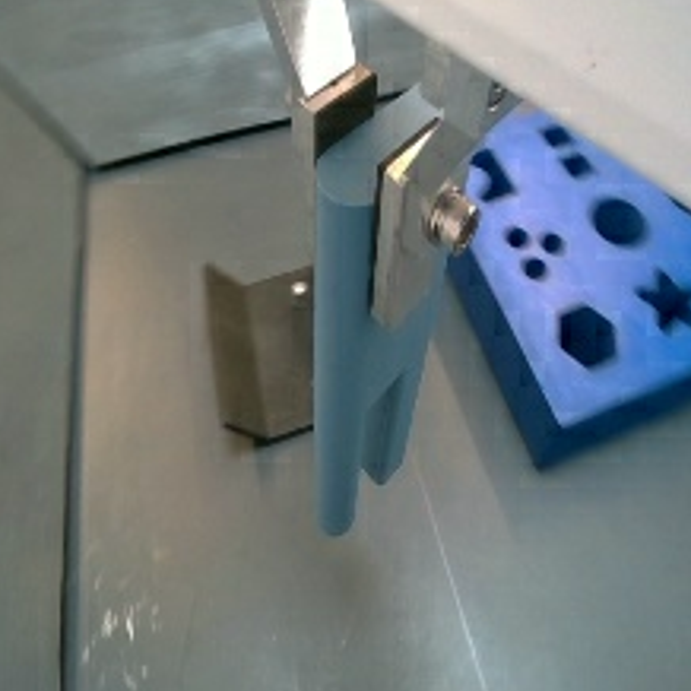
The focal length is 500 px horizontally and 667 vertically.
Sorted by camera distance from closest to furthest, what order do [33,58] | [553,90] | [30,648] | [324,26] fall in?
[553,90]
[324,26]
[30,648]
[33,58]

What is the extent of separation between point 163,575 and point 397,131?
0.947 feet

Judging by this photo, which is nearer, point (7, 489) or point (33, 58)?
point (7, 489)

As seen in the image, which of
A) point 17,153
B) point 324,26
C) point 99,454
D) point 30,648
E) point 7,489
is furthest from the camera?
point 17,153

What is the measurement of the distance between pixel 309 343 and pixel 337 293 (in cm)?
26.8

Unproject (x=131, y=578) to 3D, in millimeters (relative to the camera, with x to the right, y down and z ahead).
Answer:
(-144, 118, 326)

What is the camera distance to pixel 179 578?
0.33m

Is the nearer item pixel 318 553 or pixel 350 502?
pixel 350 502

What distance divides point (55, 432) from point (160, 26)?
1.103 ft

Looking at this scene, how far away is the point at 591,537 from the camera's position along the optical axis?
333mm

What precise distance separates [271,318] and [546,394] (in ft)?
0.72

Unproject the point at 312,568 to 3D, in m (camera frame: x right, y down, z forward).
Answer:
(-0.022, 0.112, 0.328)

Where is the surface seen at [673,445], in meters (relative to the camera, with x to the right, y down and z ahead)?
(0.238, 0.055, 0.362)

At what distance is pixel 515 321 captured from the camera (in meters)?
0.35

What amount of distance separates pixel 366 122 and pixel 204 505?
10.88 inches

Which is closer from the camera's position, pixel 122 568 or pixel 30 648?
pixel 30 648

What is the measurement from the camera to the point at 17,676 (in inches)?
10.91

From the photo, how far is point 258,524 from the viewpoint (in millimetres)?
342

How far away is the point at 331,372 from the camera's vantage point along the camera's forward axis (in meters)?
0.16

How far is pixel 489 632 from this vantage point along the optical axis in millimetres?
307

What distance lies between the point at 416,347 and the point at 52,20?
0.52 meters

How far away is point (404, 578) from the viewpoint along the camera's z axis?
0.32 meters

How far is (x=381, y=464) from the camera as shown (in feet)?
0.78
